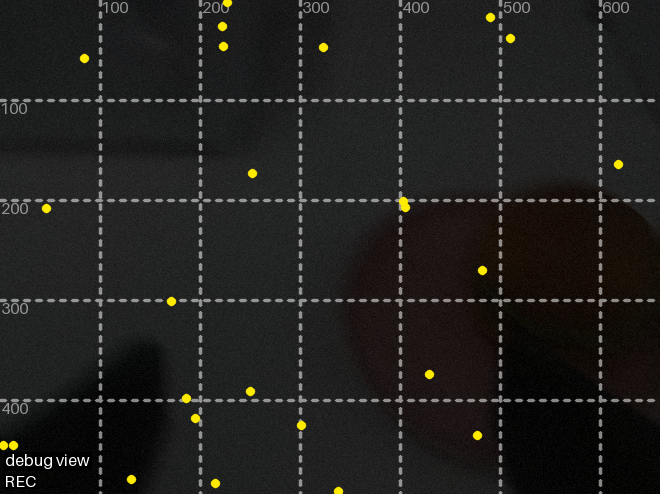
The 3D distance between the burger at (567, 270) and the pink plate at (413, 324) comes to 120 millimeters.
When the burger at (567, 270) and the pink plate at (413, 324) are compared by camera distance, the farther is the pink plate.
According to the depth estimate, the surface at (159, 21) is 434 millimeters from the camera.
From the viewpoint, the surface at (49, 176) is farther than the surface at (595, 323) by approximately 196 millimeters.
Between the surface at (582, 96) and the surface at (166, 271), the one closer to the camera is the surface at (166, 271).
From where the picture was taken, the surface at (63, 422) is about 85 millimeters away.
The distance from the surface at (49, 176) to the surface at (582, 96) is 511 millimeters.
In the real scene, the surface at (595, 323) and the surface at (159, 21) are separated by 359 millimeters, point to point.
